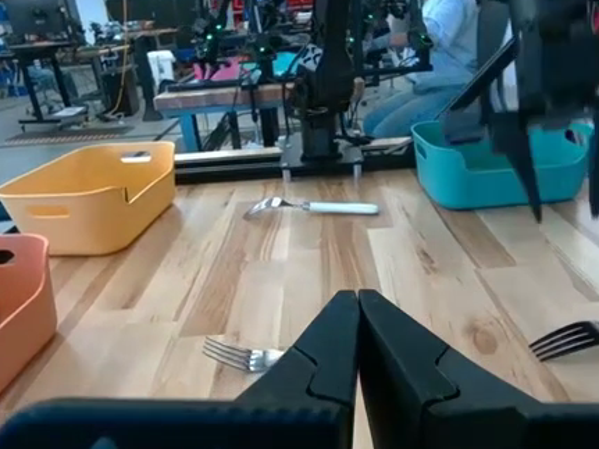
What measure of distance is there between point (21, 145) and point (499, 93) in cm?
522.2

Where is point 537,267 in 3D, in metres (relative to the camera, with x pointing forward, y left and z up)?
(0.403, -0.219, -0.040)

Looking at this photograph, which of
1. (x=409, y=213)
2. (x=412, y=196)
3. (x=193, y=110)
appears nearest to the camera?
(x=409, y=213)

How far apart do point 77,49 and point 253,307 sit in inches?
220.19

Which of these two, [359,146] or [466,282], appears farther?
[359,146]

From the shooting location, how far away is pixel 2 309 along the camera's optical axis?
0.398 meters

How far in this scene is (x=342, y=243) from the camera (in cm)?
48.5

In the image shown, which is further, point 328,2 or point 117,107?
point 117,107

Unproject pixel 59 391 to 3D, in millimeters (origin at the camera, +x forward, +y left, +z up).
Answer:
(319, 169, -117)

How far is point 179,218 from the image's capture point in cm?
58.8

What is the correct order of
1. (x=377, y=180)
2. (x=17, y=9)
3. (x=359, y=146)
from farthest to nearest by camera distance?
1. (x=17, y=9)
2. (x=359, y=146)
3. (x=377, y=180)

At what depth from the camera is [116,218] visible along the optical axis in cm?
49.9

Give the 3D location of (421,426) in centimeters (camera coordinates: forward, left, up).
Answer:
(6.0, -1.7, -2.7)

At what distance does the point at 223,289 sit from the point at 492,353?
238 mm

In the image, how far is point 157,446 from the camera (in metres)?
0.035

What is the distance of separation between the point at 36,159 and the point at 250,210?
4264mm

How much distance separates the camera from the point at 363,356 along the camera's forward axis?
0.087 metres

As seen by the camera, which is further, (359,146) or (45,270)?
(359,146)

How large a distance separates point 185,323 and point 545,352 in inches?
10.94

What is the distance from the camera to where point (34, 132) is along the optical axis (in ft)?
16.610

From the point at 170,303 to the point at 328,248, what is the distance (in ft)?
0.554

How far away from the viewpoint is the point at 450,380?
0.203 feet

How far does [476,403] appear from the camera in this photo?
5.5 centimetres
